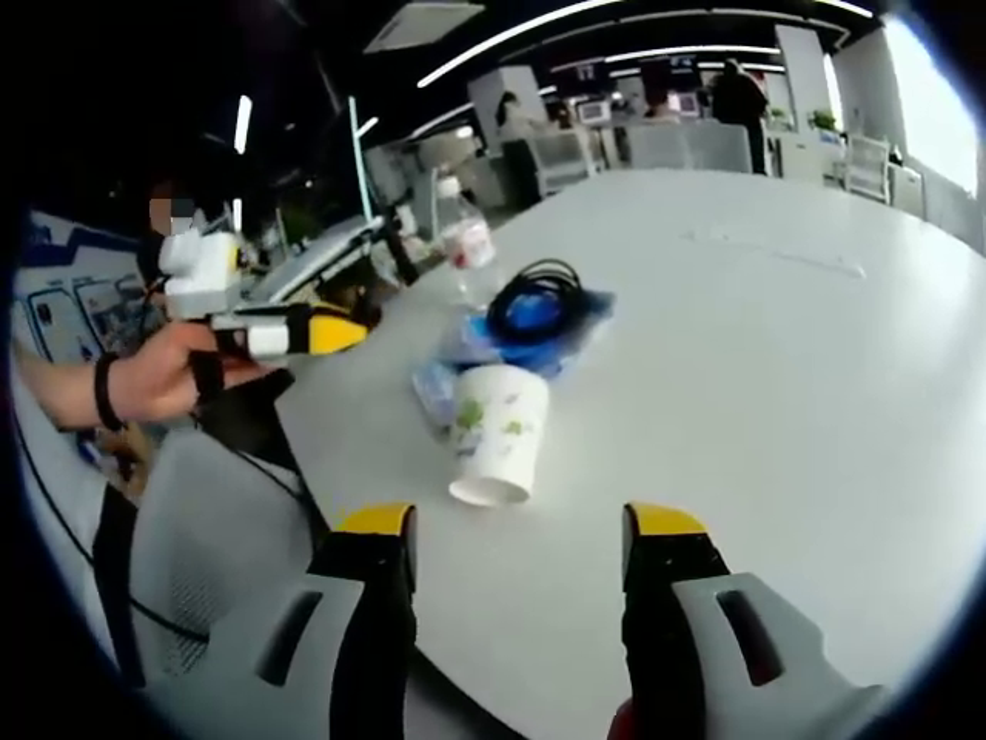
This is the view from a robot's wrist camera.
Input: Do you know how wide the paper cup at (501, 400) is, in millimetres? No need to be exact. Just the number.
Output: 58
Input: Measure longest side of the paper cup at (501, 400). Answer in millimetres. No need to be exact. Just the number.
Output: 101
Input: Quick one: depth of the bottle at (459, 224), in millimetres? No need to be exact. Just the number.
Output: 363
